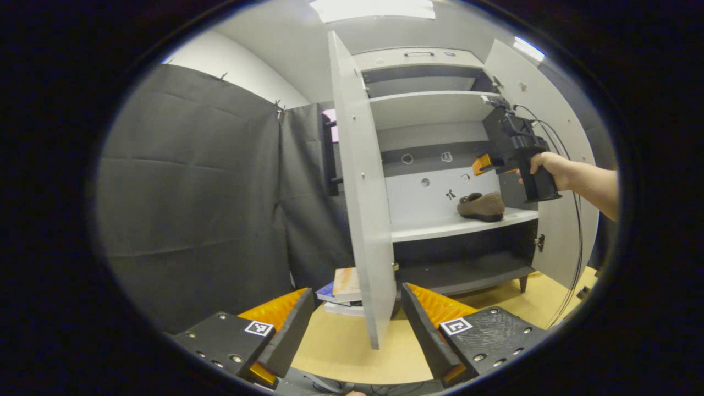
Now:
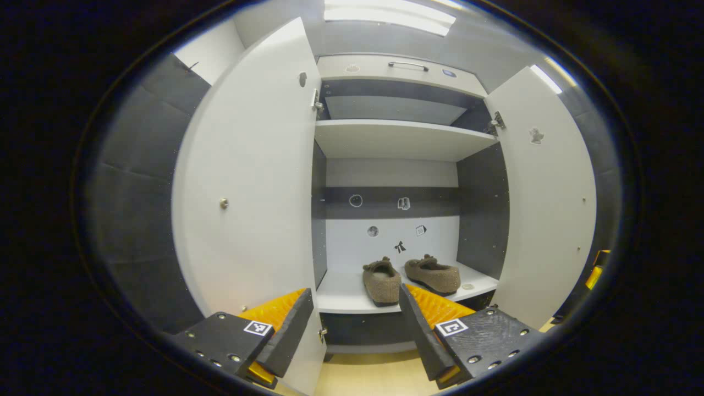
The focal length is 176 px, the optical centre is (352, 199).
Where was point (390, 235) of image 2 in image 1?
[441, 184]
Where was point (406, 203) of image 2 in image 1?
[448, 156]
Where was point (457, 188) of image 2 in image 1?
[488, 141]
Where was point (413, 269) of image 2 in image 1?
[464, 204]
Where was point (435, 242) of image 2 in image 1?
[479, 187]
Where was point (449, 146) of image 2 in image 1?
[471, 108]
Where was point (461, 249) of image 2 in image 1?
[503, 191]
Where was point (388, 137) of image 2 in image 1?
[421, 105]
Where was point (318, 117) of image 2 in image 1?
[369, 97]
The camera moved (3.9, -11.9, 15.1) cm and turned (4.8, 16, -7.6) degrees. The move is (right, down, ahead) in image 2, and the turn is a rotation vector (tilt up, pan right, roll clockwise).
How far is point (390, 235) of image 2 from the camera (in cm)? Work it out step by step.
Match in image 1: (441, 184)
Lens distortion: too large to triangulate
Depth by eye ≈ 60.5 cm
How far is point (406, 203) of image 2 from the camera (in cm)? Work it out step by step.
Match in image 1: (448, 156)
Lens distortion: too large to triangulate
Depth by eye ≈ 61.7 cm
